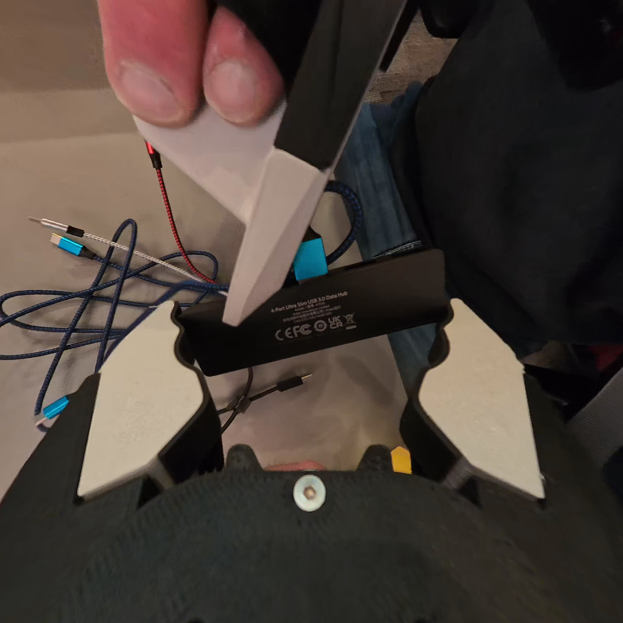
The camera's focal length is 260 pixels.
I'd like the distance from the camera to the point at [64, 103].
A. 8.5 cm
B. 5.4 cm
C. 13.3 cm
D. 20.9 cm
D.
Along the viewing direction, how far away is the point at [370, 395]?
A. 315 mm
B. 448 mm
A.
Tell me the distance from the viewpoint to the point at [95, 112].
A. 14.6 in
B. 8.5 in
B.
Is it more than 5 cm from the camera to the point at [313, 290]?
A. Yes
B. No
A.
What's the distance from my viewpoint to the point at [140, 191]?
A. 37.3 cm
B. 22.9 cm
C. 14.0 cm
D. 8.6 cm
B.
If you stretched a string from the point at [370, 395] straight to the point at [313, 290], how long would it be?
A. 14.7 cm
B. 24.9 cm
B.
